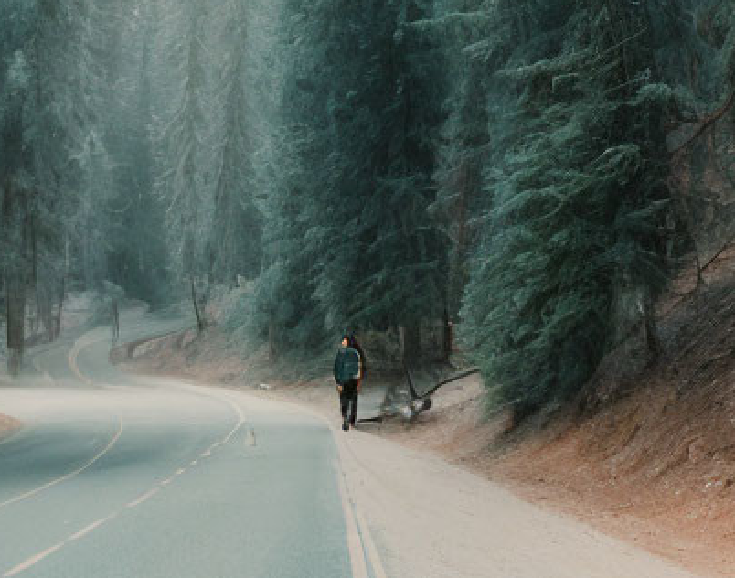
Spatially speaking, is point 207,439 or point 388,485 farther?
point 207,439

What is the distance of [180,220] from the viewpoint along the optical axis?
6294cm

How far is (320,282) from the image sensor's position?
124ft

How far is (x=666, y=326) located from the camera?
1982 cm

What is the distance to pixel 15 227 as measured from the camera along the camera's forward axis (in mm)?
49691

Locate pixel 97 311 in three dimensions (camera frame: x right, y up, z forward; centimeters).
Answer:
(-1900, -162, 7884)

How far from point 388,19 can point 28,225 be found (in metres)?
21.3

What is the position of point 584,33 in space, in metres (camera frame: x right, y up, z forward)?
(3.56, 4.20, 18.92)

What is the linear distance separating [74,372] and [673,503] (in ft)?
154

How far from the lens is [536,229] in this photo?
709 inches

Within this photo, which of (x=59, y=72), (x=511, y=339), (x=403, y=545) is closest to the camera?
(x=403, y=545)

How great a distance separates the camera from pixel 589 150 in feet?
58.2

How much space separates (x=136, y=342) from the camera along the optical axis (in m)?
67.7

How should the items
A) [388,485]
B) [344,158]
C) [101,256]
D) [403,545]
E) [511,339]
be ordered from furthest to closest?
[101,256] → [344,158] → [511,339] → [388,485] → [403,545]

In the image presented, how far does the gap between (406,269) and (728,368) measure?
19552 millimetres

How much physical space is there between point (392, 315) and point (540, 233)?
18069 millimetres

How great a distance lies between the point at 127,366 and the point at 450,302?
30.5 metres

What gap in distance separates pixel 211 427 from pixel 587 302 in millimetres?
13411

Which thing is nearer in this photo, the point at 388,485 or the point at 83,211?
the point at 388,485

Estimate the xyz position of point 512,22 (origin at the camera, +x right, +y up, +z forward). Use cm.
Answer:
(273, 502, 2158)

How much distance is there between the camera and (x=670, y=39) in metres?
19.8

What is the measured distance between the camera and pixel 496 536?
11.7 metres

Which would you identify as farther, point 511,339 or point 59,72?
point 59,72
